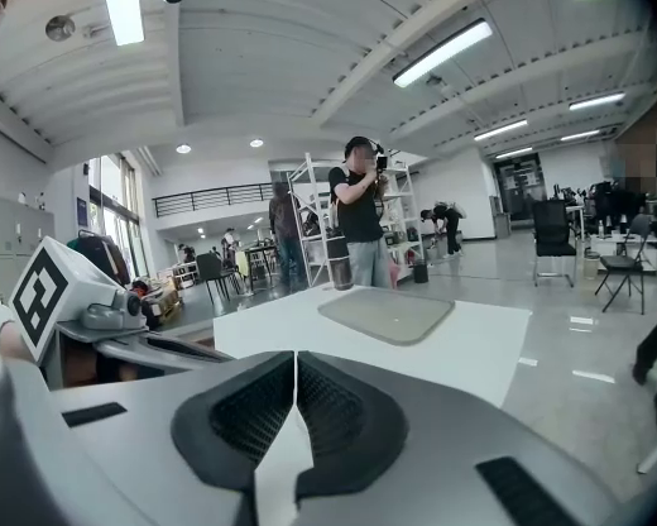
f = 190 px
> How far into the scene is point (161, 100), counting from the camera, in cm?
Around 126.0cm
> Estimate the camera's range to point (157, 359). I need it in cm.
Around 9.1cm
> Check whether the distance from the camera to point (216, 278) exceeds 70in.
Yes
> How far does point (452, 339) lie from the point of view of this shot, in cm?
Around 35.5cm
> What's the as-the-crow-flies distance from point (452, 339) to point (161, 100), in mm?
Around 3069mm
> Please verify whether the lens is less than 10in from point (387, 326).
No
